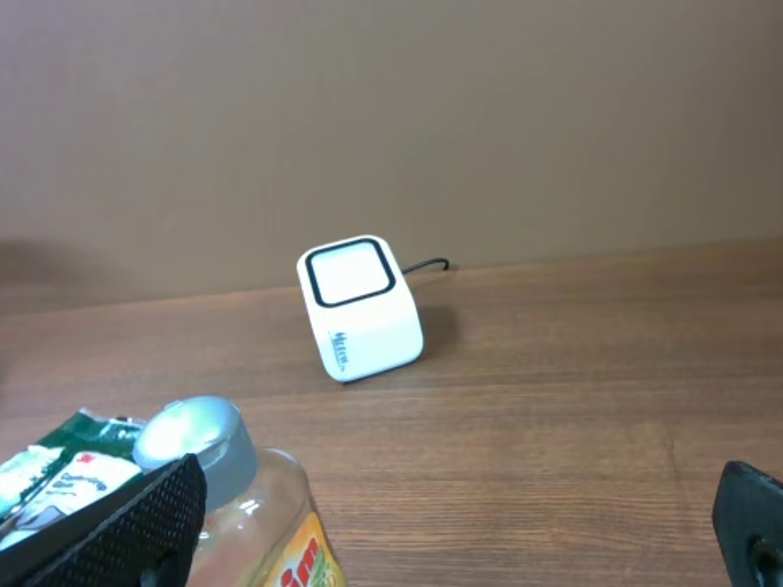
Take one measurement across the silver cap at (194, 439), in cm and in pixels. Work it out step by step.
Actual size ≈ 3.6 cm
Endpoints: (156, 415), (253, 478)
Apparent size = sqrt((253 - 156)^2 + (478 - 415)^2) = 116 px
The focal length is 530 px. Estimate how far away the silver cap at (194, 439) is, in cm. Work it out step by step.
Distance = focal length * actual size / apparent size = 530 * 3.6 / 116 = 16.4 cm
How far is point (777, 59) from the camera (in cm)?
49.5
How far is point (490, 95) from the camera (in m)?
0.54
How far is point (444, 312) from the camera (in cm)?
54.7
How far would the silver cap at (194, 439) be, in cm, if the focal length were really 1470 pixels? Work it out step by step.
Distance = focal length * actual size / apparent size = 1470 * 3.6 / 116 = 45.6 cm
